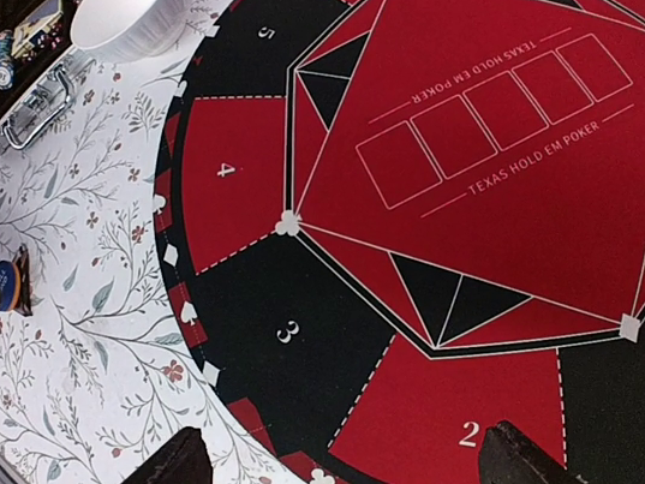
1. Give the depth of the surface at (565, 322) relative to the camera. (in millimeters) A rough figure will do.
186 millimetres
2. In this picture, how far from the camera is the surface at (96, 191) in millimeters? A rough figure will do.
307 millimetres
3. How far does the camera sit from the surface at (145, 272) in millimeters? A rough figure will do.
273 millimetres
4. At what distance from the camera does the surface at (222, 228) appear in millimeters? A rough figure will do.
257 millimetres
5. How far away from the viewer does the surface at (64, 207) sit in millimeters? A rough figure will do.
318 millimetres
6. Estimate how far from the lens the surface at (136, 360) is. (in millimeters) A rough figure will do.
262 millimetres
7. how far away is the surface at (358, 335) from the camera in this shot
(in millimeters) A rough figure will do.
218 millimetres
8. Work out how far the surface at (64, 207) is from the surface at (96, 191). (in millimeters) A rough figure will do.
46 millimetres
